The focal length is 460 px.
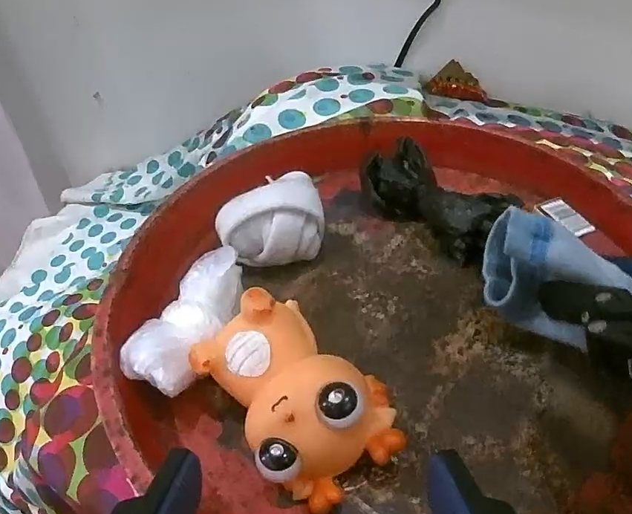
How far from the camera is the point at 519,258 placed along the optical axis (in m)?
0.19

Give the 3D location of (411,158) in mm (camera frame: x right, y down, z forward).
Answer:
(62, -66, 291)

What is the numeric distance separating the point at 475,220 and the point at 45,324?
38.5 centimetres

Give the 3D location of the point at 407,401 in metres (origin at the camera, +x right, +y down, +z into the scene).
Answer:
(0.041, 0.064, 0.195)

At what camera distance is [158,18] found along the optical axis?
516 mm

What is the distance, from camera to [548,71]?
42.5cm

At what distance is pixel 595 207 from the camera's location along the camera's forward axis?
0.886 feet

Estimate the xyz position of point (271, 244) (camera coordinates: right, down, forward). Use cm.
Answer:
(-2.4, -0.7, 24.5)

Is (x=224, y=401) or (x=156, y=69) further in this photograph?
(x=156, y=69)

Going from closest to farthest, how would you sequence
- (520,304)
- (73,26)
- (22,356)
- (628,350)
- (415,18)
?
(628,350) < (520,304) < (22,356) < (415,18) < (73,26)

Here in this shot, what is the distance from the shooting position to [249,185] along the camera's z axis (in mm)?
313

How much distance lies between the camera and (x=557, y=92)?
0.43m

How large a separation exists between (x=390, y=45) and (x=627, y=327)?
16.87 inches

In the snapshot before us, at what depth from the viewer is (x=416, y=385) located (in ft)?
0.66

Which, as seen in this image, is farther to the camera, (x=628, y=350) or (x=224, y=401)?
(x=224, y=401)

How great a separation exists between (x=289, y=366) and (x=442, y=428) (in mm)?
75

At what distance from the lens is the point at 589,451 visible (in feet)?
0.54

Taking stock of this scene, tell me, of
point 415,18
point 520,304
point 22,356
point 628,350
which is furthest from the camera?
point 415,18

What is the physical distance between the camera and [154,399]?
194 mm

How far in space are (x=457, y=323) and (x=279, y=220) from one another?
0.11m

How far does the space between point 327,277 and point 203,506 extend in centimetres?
14.3

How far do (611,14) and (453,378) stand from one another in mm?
429

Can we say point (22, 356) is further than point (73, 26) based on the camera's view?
No
